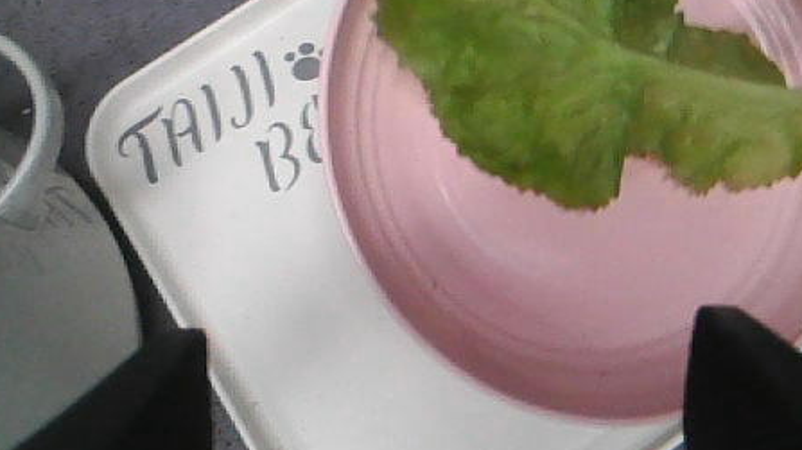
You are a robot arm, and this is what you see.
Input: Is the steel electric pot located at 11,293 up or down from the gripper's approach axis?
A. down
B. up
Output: A
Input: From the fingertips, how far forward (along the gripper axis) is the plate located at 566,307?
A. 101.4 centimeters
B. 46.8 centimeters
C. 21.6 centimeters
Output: C
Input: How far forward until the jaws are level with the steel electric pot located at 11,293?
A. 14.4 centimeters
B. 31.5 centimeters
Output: A
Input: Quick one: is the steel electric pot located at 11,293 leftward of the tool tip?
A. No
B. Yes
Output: B
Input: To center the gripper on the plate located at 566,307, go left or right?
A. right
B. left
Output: A
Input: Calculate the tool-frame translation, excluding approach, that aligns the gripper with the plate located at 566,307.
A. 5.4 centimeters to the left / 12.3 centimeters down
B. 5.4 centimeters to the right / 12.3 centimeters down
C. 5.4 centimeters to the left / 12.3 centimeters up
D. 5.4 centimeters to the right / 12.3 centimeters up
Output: B
